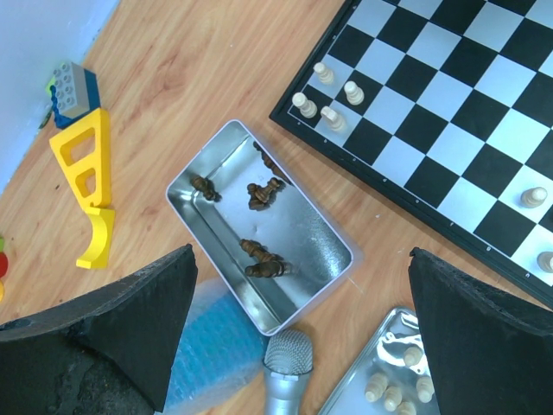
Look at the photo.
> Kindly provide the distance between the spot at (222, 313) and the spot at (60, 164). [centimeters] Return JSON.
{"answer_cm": 36.1}
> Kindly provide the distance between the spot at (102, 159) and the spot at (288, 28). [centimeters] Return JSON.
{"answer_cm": 28.6}
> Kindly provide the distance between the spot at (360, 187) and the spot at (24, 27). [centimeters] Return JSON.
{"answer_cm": 47.3}
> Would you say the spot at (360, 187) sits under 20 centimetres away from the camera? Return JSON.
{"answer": false}
